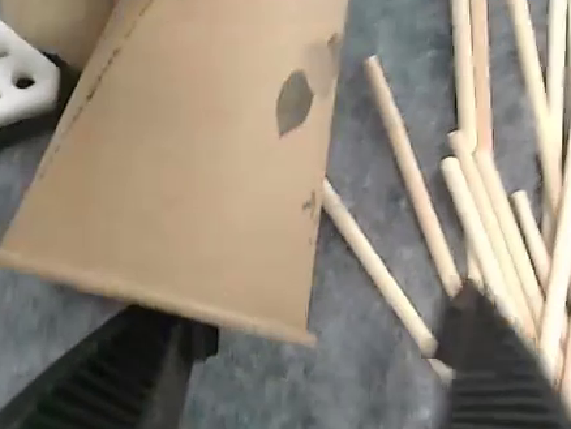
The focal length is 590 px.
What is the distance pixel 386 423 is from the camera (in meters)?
0.204

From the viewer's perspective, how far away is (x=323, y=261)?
0.196 meters

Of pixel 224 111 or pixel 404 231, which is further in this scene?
pixel 404 231

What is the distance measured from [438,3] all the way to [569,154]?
0.075 m

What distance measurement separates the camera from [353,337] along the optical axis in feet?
0.655

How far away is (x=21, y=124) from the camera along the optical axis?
5.78 inches

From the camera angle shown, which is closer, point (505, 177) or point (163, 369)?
point (163, 369)

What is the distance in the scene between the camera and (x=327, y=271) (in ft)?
0.643

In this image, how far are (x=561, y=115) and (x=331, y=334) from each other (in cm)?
12.1

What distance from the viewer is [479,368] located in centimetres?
10.8

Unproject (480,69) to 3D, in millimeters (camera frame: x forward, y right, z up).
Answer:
(213, 68, 51)

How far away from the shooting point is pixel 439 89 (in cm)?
21.1

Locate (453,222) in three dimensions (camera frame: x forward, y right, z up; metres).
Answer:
(0.213, 0.058, -0.003)

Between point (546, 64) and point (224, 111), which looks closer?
point (224, 111)

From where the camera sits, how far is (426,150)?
0.209m

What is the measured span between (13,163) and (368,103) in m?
0.113

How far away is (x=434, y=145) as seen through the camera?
21.1 centimetres

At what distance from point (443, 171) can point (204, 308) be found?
0.410ft

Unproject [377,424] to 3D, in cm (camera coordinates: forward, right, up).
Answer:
(20.3, 3.0, -6.9)

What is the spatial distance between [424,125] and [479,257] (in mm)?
49

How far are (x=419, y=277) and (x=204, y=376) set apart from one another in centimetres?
8.0
